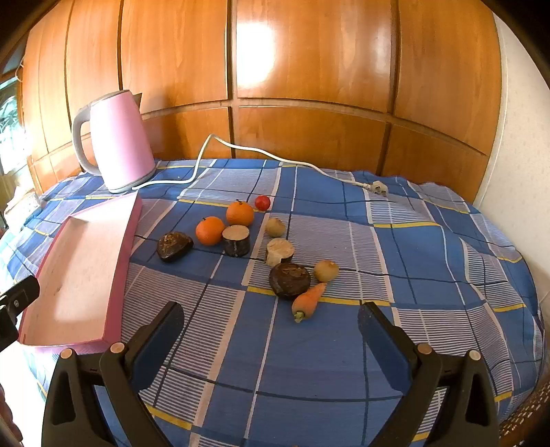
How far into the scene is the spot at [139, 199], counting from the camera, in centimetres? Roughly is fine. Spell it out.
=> Thirty-three centimetres.
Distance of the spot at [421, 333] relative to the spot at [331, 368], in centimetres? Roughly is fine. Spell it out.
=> Eleven centimetres.
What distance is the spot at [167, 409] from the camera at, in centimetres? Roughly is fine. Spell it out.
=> Eleven centimetres.
